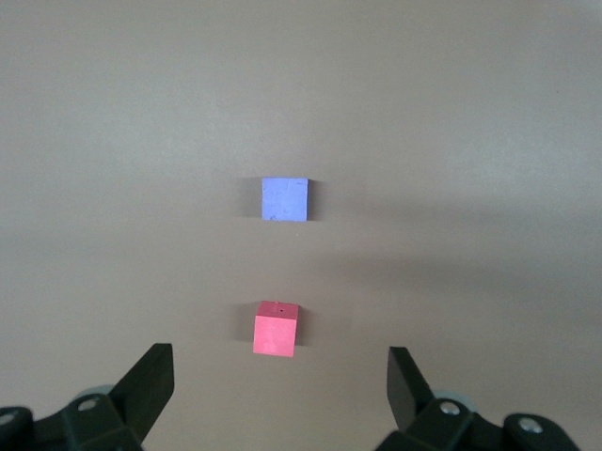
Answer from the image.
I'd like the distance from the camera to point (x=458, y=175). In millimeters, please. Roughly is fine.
Somewhere near 546 millimetres.
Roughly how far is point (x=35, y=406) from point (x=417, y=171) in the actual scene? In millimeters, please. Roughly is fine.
About 752 millimetres, straight-line.
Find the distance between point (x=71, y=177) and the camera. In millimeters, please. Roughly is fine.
Around 561 millimetres.
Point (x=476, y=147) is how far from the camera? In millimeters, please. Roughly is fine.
Estimated at 539 millimetres.
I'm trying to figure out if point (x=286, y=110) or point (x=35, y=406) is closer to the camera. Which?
Point (x=286, y=110) is in front.
